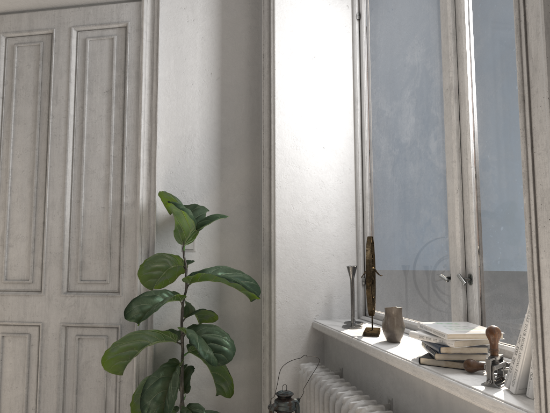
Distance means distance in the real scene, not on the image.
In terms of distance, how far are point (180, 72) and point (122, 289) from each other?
131 cm

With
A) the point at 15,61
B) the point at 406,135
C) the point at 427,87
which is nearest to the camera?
the point at 427,87

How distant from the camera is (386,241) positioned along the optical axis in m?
2.37

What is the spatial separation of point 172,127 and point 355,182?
112 cm

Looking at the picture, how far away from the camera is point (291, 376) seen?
2.47 metres

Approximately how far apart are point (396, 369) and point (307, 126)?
1.37 m

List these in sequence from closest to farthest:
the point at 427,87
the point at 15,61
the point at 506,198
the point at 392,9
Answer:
1. the point at 506,198
2. the point at 427,87
3. the point at 392,9
4. the point at 15,61

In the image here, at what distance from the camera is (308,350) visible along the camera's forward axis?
2.50 m

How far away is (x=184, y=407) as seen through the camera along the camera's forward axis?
222cm

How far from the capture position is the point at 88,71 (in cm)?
289

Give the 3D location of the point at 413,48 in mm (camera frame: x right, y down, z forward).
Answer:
(626, -732, 2148)

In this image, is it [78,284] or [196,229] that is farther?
[78,284]

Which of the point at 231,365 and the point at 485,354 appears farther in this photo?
the point at 231,365

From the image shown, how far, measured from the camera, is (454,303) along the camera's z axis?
174cm

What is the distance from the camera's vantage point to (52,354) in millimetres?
2733

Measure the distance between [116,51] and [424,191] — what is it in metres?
1.99

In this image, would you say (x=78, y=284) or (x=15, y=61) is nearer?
(x=78, y=284)

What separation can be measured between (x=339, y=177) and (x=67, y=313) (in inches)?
68.3

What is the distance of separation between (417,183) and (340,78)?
90cm

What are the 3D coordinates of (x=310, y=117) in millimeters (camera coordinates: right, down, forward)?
(194, -512, 2621)

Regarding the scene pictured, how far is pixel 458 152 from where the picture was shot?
1.76m

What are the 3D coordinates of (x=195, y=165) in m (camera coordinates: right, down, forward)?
(-0.47, -0.26, 2.82)

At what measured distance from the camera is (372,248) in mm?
2226
